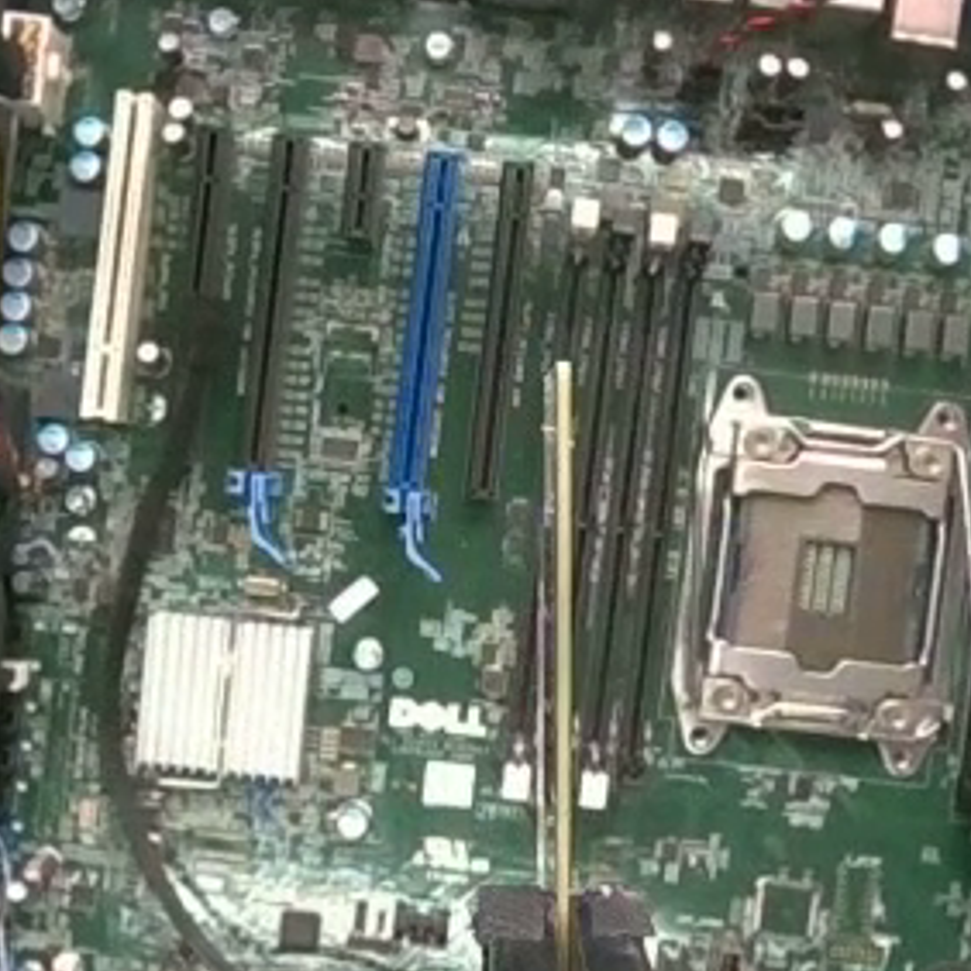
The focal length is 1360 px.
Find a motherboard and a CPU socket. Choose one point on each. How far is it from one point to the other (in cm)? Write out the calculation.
Motherboard: at (855, 277), depth ≈ 36.8 cm
CPU socket: at (831, 531), depth ≈ 36.9 cm
Gap across the image ≈ 7.0 cm
Depth gap = 36.9 - 36.8 = 0.1 cm
Distance = √(gap across the image² + depth gap²) = √(7.0² + 0.1²) = 7.0 cm
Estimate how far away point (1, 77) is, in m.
0.316
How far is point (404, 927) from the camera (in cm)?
37.4
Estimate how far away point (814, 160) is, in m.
0.369
